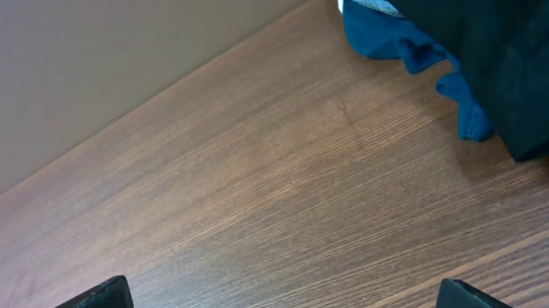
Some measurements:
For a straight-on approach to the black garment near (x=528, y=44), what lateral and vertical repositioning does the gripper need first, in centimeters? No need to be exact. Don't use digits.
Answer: fourteen centimetres to the right, six centimetres up
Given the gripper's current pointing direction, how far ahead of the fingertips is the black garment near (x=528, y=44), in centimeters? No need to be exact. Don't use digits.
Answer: thirteen centimetres
